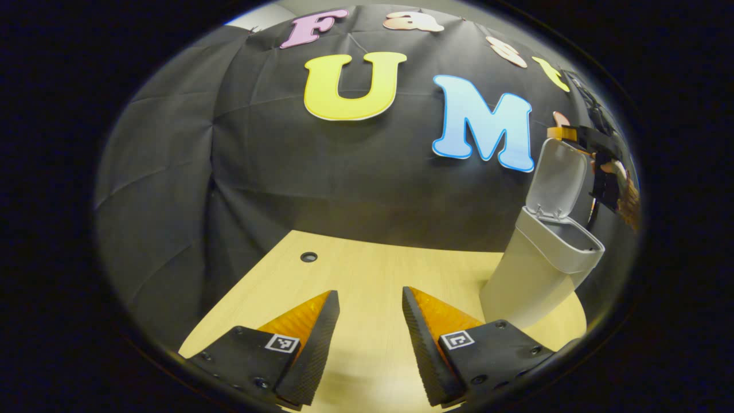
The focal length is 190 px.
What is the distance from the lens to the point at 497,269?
1.035 feet

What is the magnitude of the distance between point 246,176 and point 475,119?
0.824 m

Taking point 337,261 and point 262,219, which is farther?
point 262,219

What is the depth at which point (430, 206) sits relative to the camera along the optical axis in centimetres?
52.7

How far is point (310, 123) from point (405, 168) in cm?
32.5

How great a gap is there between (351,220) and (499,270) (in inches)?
18.40

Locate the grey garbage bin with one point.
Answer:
(530, 275)

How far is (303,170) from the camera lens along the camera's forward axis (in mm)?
552

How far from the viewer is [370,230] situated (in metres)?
0.602

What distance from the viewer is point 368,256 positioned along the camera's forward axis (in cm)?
55.6

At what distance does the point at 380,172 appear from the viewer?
511mm

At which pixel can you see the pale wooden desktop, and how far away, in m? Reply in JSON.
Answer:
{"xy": [367, 269], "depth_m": 0.496}

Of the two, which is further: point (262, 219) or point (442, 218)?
point (262, 219)

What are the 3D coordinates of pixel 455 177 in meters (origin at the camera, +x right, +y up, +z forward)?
(0.250, 0.105, 0.472)

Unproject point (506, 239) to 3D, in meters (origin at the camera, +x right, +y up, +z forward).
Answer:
(0.490, -0.119, 0.504)

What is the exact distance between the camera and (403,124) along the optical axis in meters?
0.437

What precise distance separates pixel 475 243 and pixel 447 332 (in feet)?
1.915

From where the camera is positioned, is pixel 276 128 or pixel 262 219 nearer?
pixel 276 128

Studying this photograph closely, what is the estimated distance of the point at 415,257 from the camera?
1.816 ft
